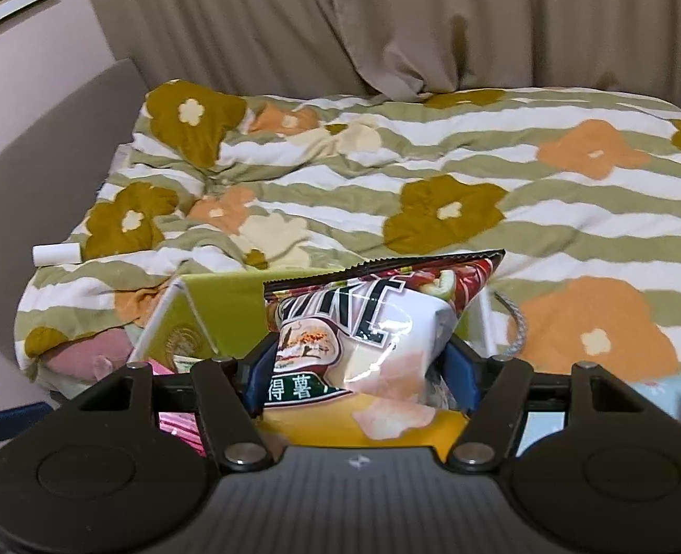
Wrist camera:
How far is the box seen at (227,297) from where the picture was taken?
Close to 0.313m.
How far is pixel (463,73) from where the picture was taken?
Close to 1.073m.
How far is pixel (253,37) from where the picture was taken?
Close to 1.144m.
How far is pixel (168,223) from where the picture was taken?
Close to 0.860m.
